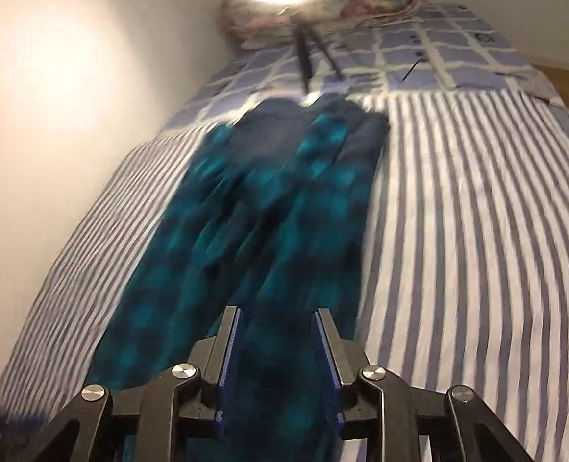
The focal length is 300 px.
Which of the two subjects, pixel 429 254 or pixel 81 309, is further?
pixel 81 309

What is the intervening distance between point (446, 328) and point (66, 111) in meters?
0.802

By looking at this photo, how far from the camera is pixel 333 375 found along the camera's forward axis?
74 millimetres

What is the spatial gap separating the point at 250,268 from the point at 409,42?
0.763 m

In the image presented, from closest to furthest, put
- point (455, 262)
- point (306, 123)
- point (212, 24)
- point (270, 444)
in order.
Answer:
point (270, 444) < point (455, 262) < point (306, 123) < point (212, 24)

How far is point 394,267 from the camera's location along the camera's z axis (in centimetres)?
27.5

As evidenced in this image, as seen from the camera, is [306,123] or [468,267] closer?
[468,267]

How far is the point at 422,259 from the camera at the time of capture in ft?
0.886

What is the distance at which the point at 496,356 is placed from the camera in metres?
0.184

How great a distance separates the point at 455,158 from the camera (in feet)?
1.108

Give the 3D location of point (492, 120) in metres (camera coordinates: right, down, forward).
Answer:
(0.319, -0.168, 0.355)

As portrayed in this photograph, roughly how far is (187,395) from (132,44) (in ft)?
3.143

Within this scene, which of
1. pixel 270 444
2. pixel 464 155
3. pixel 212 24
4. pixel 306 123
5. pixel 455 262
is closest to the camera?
pixel 270 444

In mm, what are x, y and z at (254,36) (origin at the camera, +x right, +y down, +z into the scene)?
(-106, -729, 955)

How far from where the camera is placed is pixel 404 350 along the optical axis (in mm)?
222

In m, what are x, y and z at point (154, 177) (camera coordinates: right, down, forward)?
(-0.256, -0.106, 0.549)

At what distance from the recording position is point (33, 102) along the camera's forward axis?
435 mm

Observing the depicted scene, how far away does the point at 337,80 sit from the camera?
59.6 centimetres

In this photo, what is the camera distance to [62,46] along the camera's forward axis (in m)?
0.472

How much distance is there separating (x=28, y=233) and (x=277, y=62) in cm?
79.5

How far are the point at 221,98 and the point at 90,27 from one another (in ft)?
1.436

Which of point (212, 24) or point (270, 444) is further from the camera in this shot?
point (212, 24)

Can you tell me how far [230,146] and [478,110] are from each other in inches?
15.92
